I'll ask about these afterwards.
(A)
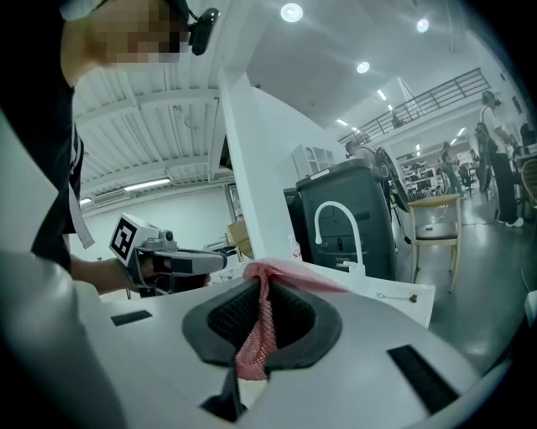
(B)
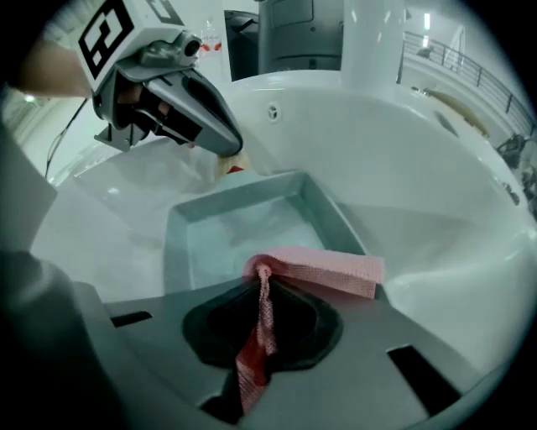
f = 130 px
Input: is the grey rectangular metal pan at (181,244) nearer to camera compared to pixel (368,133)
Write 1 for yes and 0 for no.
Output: 0
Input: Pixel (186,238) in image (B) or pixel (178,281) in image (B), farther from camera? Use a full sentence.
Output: Of pixel (186,238) in image (B) and pixel (178,281) in image (B), the one with the larger depth is pixel (186,238) in image (B).
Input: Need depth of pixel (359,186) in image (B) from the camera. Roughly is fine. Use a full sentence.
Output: Pixel (359,186) in image (B) sits 0.1 m from the camera.
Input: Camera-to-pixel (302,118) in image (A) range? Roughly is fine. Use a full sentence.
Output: The distance between the lens and pixel (302,118) in image (A) is 2.6 m.
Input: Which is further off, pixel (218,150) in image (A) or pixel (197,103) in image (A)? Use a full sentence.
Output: Between pixel (197,103) in image (A) and pixel (218,150) in image (A), the one that lies farther from the camera is pixel (218,150) in image (A).
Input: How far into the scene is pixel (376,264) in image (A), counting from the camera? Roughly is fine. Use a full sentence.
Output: The range from the camera to pixel (376,264) in image (A) is 0.6 m.
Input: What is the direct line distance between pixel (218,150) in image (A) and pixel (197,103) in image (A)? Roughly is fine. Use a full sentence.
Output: Pixel (218,150) in image (A) and pixel (197,103) in image (A) are 1.0 m apart.
